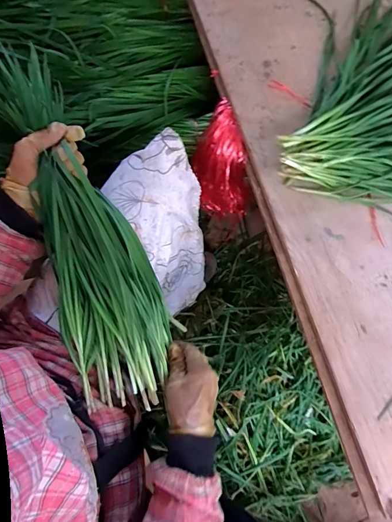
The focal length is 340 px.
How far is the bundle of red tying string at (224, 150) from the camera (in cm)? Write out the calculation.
Edge pixels: (222, 97), (237, 217)
Physical span ≈ 21.3 cm
Span in pixels = sqrt((237 - 222)^2 + (217 - 97)^2) = 121 px
Depth = focal length * physical span / span in pixels = 340 * 21.3 / 121 = 59.9 cm
